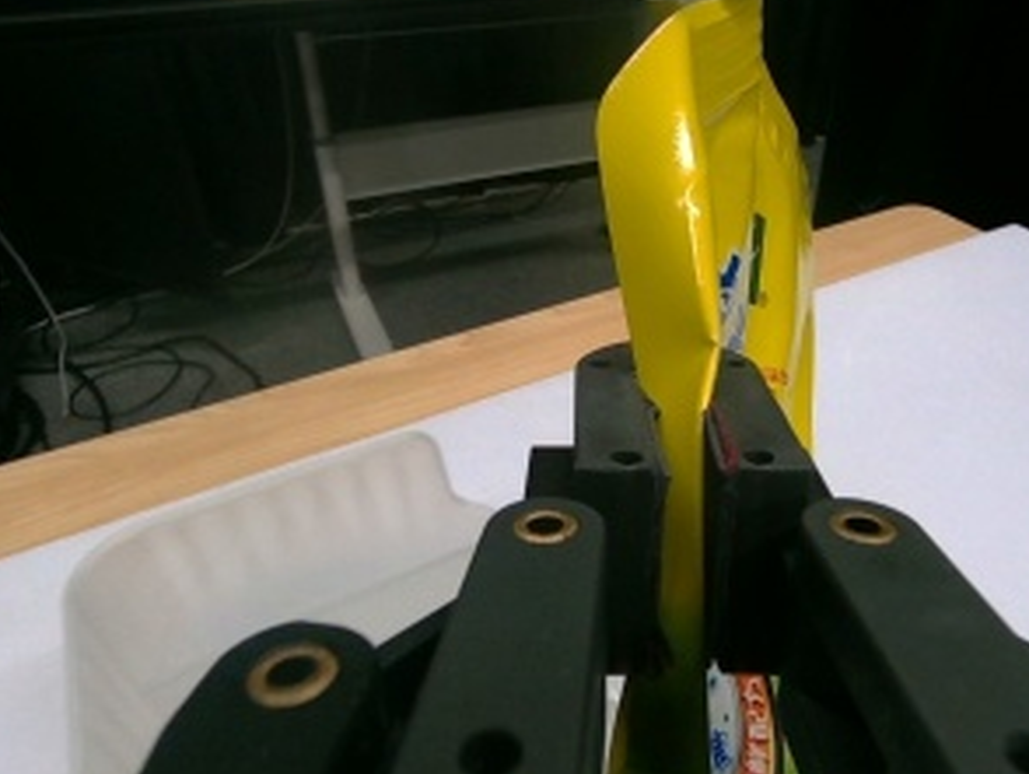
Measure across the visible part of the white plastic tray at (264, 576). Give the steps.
Real span ≈ 13.4 cm
Edges: (67, 690), (446, 478)
Span in the image = sqrt((446 - 67)^2 + (690 - 478)^2) = 434 px
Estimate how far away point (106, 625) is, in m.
0.23
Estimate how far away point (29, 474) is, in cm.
41.8
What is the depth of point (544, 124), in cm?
167.8
